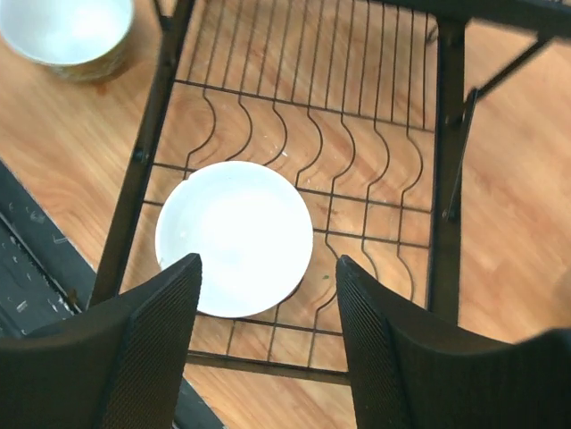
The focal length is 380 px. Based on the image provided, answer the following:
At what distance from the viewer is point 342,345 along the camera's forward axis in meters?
0.36

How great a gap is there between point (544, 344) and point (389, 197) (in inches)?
14.87

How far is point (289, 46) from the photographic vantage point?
1.419 feet

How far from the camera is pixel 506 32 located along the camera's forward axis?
484 millimetres

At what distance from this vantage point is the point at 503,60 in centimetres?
47.2

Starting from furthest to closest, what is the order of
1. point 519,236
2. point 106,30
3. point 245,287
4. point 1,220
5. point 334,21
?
point 334,21
point 519,236
point 106,30
point 1,220
point 245,287

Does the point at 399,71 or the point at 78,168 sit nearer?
the point at 78,168

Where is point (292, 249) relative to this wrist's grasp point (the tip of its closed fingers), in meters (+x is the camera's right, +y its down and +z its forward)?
(0.012, 0.008, 0.145)

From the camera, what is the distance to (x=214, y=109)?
400 millimetres

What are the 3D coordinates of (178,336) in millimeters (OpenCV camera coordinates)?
(-33, 37, 118)

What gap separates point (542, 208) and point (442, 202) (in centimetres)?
14.4

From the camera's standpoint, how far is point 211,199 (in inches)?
11.85

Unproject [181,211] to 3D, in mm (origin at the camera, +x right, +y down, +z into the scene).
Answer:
(-79, -2, 293)

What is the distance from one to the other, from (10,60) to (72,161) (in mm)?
129

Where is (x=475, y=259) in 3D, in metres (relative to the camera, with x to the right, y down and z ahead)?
(0.198, 0.047, 0.400)

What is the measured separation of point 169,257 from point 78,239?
0.12m

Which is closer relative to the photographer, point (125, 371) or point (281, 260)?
point (125, 371)

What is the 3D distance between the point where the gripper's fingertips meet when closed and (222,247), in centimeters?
15.9

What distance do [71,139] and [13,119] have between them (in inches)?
2.33

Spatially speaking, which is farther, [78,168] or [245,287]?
[78,168]

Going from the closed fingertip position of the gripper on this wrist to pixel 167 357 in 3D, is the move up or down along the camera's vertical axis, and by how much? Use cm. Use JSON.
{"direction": "down", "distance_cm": 2.1}

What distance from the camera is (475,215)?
0.41m

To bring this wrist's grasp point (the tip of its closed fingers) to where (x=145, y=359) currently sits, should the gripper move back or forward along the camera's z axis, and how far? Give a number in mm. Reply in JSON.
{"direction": "back", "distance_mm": 59}

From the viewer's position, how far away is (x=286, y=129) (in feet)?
1.32

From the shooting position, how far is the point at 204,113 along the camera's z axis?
0.40 metres

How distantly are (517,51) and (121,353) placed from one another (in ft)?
1.86

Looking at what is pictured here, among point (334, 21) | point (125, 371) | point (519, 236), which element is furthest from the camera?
point (334, 21)
